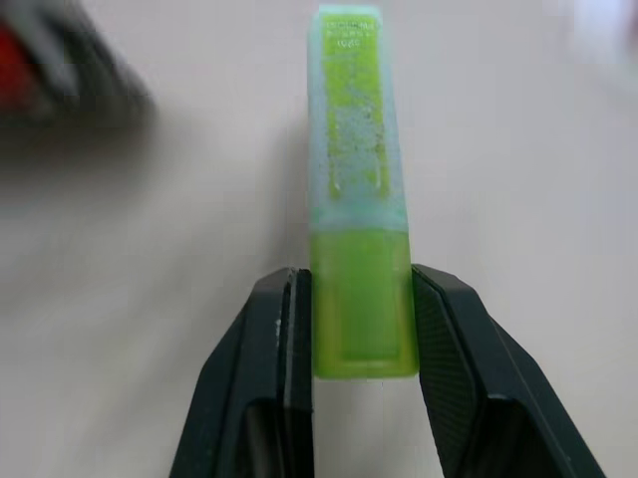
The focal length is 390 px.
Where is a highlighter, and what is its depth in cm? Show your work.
Position in the image: (359, 214)
Endpoints: (310, 194), (404, 189)
Span in pixels = √((404 − 310)² + (194 − 189)²) = 94 px
Physical span ≈ 2.3 cm
Depth = focal length × physical span ÷ span in pixels = 390 × 2.3 ÷ 94 = 9.5 cm
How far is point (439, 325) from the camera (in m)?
0.073
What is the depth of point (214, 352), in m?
0.066
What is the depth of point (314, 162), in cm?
10.1
